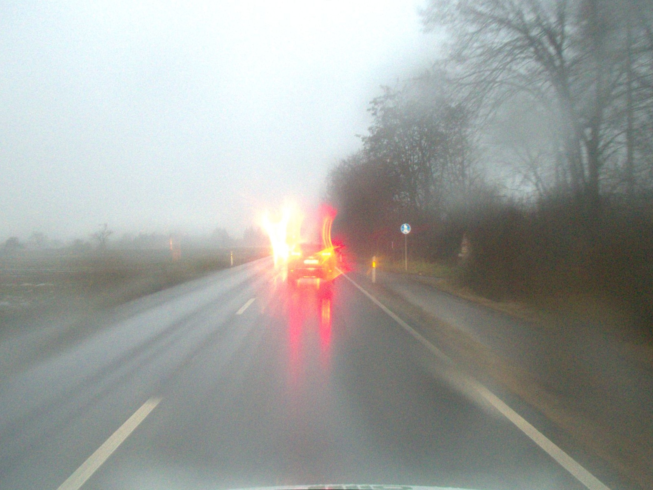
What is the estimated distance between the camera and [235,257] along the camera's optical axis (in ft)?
167

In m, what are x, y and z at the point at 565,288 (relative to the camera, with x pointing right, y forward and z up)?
(6.19, 17.09, -1.06)

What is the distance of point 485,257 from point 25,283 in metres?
30.7

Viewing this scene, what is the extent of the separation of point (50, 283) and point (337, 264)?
26.6 metres

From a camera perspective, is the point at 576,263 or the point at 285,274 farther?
the point at 285,274

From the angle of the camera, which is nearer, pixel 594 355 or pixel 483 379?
pixel 483 379

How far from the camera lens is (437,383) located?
737cm

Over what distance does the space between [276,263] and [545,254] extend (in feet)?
29.7

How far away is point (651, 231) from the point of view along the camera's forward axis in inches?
515

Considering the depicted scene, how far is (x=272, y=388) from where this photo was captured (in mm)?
7120

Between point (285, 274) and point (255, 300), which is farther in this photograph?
point (285, 274)

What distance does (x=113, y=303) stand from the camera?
19.9 meters

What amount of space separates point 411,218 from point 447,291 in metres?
17.2

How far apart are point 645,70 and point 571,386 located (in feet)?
20.9

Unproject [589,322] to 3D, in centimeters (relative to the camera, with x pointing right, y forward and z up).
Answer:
(573, 1437, -161)

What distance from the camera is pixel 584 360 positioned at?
978cm

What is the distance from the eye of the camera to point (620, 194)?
14.0m

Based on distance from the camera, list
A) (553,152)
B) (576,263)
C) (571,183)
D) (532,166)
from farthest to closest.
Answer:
(571,183), (532,166), (553,152), (576,263)

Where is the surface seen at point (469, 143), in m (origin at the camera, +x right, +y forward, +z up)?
(6.06, 27.86, 4.10)

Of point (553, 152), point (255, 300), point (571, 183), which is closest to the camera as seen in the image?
point (255, 300)

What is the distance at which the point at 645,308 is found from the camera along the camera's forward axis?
12256mm

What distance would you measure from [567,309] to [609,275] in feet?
8.37

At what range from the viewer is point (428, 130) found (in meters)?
44.5
